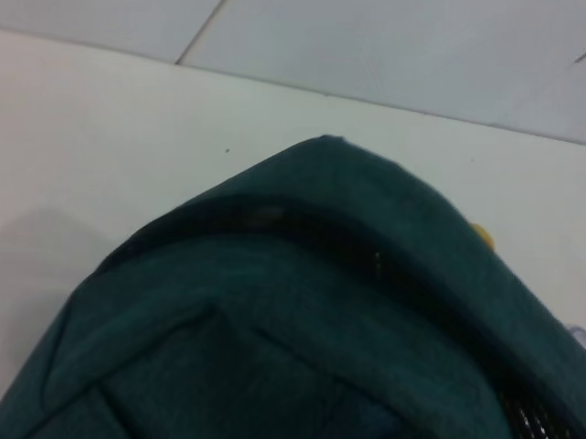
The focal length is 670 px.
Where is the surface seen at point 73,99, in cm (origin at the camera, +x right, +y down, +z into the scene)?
(-12.7, -7.0, 38.7)

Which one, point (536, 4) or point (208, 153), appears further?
point (536, 4)

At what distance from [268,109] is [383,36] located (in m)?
0.102

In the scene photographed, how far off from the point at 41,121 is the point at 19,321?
0.119 metres

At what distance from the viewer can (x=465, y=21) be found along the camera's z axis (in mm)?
520

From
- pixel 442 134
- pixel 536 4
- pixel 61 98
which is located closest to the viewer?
pixel 61 98

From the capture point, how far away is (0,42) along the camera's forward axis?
1.229ft

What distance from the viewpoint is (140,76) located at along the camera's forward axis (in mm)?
431

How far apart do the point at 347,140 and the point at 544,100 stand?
26.9 cm

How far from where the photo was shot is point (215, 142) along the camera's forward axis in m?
0.444

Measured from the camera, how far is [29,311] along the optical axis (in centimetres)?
30.8

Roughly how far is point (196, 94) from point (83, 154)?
0.364 ft

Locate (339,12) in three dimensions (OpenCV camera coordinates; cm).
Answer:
(3.2, -14.2, 46.2)

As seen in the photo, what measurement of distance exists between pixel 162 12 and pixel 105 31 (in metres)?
0.037

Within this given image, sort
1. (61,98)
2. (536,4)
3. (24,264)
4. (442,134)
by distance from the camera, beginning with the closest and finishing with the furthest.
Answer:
(24,264) → (61,98) → (536,4) → (442,134)

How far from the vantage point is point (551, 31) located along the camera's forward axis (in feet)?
1.882

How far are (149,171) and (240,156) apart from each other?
3.03 inches

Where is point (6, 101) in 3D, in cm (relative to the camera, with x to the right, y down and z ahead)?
(-15.3, -6.3, 35.7)

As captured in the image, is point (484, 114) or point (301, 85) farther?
point (484, 114)

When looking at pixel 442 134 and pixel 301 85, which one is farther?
pixel 442 134

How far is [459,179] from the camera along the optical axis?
62.8 centimetres

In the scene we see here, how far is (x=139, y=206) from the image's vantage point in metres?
0.378

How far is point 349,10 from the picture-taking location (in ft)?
1.523
